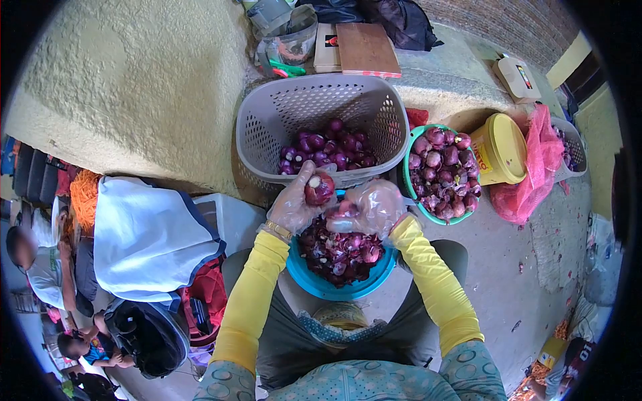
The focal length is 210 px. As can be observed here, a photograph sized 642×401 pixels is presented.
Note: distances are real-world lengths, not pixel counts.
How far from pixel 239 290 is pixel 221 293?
170 mm

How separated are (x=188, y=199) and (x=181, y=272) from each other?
15.4 cm

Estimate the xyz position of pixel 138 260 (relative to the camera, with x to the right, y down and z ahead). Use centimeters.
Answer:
(-32.8, 11.2, 27.1)

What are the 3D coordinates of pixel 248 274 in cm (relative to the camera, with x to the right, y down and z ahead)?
(-10.9, 12.4, 32.2)

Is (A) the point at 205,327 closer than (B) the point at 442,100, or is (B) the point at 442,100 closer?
(A) the point at 205,327

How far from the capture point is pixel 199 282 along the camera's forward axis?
448 millimetres

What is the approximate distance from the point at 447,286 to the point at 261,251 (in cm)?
32.6

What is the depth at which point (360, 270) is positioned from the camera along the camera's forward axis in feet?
2.346

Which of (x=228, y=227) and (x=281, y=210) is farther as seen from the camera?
(x=228, y=227)

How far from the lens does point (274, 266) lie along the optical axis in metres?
0.345

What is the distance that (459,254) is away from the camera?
342 mm

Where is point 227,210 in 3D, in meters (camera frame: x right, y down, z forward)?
(-0.233, 0.024, 0.527)

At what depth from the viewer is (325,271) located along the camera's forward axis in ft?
2.488

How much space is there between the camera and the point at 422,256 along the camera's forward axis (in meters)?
0.312

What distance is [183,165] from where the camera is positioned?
356 mm

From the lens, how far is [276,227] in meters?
0.344

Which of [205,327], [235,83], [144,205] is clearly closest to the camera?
[144,205]

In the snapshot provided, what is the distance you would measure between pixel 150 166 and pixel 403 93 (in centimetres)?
72.5

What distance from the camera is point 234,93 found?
0.546m

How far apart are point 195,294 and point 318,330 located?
1.105 feet

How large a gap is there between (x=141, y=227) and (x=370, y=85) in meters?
0.681

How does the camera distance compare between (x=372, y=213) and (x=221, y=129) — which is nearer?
(x=372, y=213)

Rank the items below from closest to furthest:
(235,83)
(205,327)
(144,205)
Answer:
(144,205) < (205,327) < (235,83)
